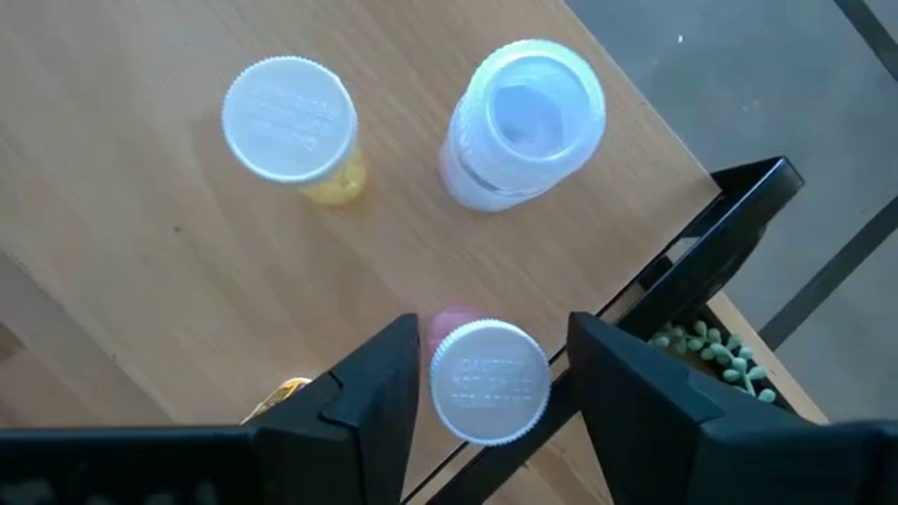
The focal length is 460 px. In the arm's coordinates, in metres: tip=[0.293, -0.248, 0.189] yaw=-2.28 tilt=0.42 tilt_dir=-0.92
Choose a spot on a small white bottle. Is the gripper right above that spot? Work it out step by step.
Small white bottle: pixel (525, 132)
Going straight down, the gripper lands at: (502, 331)
Offset right in the image ~ 0.003 m
Offset up in the image ~ 0.044 m
Image right, in the arm's axes = (cos(yaw), sin(yaw)) = (cos(-2.28), sin(-2.28)) = (-0.651, -0.759)
Image up, in the arm's axes = (-sin(yaw), cos(yaw)) = (0.759, -0.651)
Move = offset right * image right + offset up * image up = 0.003 * (-0.651, -0.759) + 0.044 * (0.759, -0.651) = (0.031, -0.031) m
Target = tip + move = (0.293, -0.248) + (0.031, -0.031) = (0.324, -0.279) m
Distance to move = sqrt(0.031**2 + (-0.031)**2) = 0.044 m
Lined up (within 0.02 m)? 0.044 >= 0.02, so no
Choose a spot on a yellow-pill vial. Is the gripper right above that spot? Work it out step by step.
Yellow-pill vial: pixel (288, 110)
Going straight down, the gripper lands at: (502, 331)
Offset right in the image ~ -0.046 m
Offset up in the image ~ 0.046 m
Image right, in the arm's axes = (cos(yaw), sin(yaw)) = (cos(-2.28), sin(-2.28)) = (-0.651, -0.759)
Image up, in the arm's axes = (-sin(yaw), cos(yaw)) = (0.759, -0.651)
Move = offset right * image right + offset up * image up = -0.046 * (-0.651, -0.759) + 0.046 * (0.759, -0.651) = (0.065, 0.005) m
Target = tip + move = (0.293, -0.248) + (0.065, 0.005) = (0.358, -0.243) m
Distance to move = sqrt(0.065**2 + 0.005**2) = 0.065 m
Lined up (within 0.02 m)? 0.065 >= 0.02, so no
